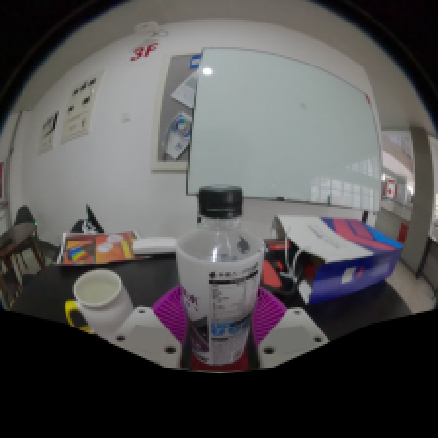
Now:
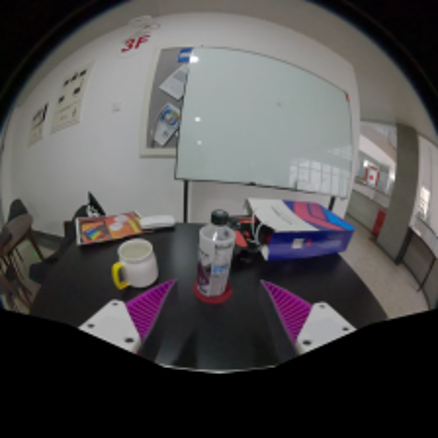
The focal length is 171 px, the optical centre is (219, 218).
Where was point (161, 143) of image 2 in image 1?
[174, 156]
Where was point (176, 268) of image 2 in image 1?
hidden
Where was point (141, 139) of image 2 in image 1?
[153, 152]
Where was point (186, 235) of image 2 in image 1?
hidden
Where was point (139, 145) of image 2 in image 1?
[151, 159]
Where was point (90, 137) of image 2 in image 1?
[99, 149]
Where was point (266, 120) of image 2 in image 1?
[292, 123]
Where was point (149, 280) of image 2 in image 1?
hidden
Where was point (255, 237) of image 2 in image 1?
[290, 270]
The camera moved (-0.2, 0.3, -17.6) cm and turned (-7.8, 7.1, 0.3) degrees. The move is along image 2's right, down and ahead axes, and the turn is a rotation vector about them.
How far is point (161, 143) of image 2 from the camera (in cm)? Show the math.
Same point in image 1: (174, 156)
Lens distortion: too large to triangulate
Estimated depth ≈ 115.6 cm
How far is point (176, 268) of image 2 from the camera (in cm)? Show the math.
Same point in image 1: hidden, so can't triangulate
Estimated depth ≈ 42.5 cm
